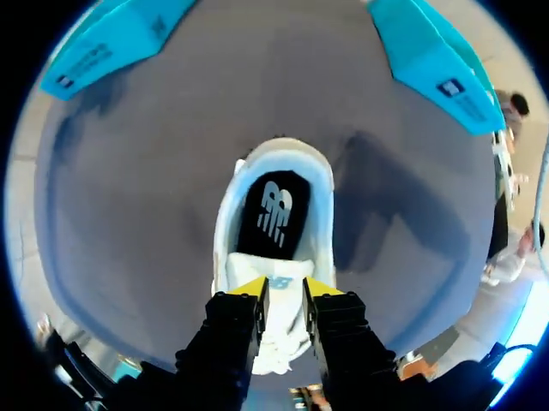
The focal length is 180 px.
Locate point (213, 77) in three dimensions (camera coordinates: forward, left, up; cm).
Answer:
(17.7, 9.7, 17.7)

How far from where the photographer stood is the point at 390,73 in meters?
0.215

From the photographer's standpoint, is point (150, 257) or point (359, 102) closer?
point (150, 257)

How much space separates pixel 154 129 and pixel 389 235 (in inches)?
14.32

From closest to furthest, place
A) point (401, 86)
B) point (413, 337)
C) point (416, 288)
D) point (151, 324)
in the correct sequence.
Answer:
1. point (151, 324)
2. point (401, 86)
3. point (416, 288)
4. point (413, 337)

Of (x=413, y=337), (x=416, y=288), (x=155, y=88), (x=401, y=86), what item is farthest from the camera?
(x=413, y=337)

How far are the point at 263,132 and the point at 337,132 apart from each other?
94 mm

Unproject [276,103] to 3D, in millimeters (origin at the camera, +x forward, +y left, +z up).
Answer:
(195, 12, 133)

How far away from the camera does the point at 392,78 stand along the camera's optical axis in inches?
8.53

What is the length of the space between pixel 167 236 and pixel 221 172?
10.8cm

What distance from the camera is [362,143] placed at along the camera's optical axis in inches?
8.59

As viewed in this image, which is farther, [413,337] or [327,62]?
[413,337]

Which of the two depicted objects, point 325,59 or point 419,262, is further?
point 419,262

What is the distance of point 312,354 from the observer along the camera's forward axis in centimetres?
24.5

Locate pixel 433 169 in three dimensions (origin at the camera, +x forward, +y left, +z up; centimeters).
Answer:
(24.7, -27.3, 7.6)

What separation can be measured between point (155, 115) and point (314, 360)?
473 millimetres

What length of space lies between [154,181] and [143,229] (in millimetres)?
66

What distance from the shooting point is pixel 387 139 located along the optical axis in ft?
0.735

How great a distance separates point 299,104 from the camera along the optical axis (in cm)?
20.0

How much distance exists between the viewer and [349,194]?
0.222 meters

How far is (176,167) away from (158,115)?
0.280ft

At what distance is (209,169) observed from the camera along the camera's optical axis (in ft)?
0.631

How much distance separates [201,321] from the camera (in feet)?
0.687
